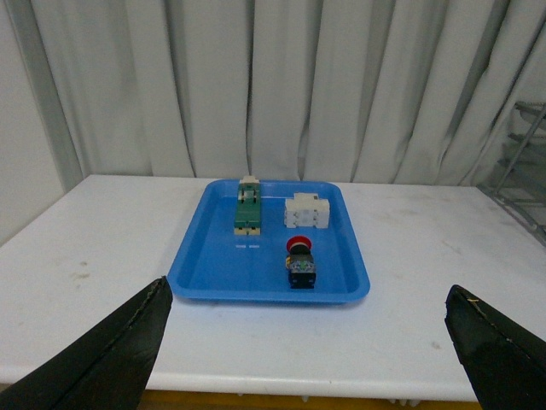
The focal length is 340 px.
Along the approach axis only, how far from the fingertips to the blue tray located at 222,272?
Approximately 30.6 cm.
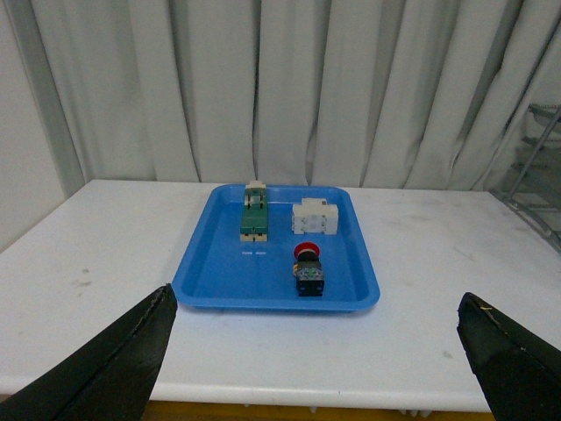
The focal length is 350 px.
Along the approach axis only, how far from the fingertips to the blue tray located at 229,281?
Approximately 30.4 cm.
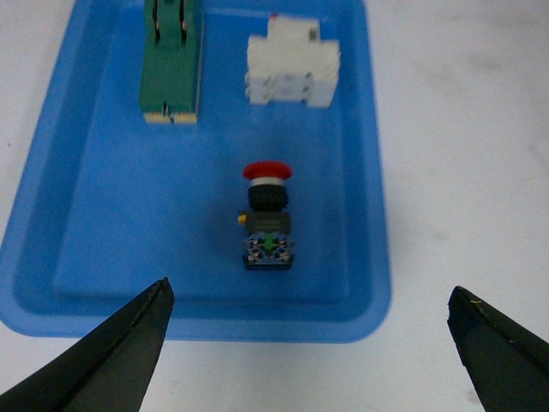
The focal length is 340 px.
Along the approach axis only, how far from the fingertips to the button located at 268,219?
Approximately 12.6 cm.
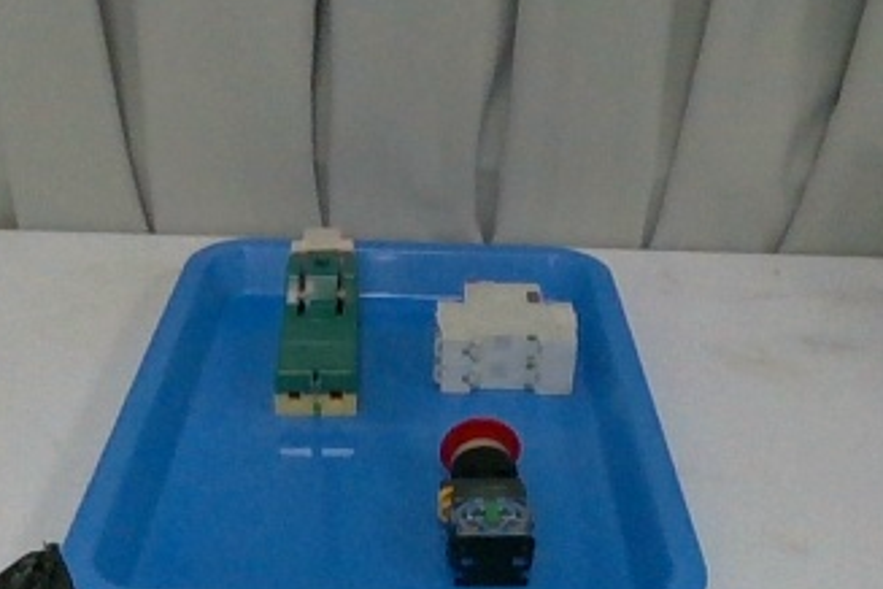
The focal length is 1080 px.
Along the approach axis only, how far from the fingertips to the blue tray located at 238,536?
Approximately 30.4 cm.
